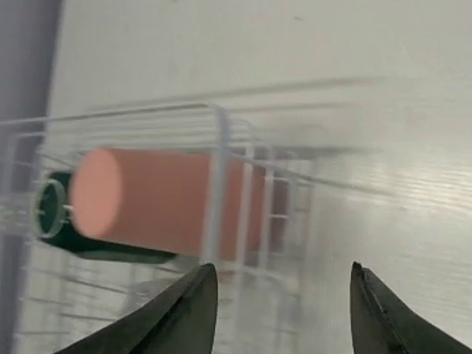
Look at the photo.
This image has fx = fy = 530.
How much space is there between your fingertips and the salmon-pink tumbler?
~21.5 centimetres
